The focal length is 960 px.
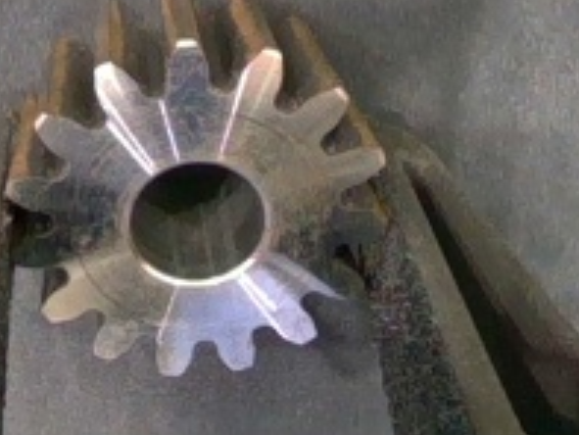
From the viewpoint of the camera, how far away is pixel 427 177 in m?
0.11

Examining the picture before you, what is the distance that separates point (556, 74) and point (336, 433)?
6.6cm

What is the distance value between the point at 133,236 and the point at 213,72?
0.02 meters

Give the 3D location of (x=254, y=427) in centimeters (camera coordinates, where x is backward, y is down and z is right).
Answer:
(-15.7, 3.4, -0.6)

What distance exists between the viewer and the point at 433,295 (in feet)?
0.31

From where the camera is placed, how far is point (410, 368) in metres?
0.10

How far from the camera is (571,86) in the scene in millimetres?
137

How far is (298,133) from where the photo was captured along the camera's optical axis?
0.11 m

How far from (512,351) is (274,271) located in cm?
3.1

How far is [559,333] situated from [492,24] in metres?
0.05

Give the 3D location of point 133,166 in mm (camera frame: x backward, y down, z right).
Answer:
(-107, -6, -18)

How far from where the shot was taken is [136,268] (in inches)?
4.46

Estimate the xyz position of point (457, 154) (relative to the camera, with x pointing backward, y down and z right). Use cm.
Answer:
(-13.9, -0.9, 2.2)

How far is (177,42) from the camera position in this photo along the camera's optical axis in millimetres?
104

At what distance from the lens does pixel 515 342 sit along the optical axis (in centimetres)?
9.5

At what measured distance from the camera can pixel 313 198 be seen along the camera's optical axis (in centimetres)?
11.3

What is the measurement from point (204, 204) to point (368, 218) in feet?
0.07

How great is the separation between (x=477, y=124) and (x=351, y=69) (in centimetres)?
2.0
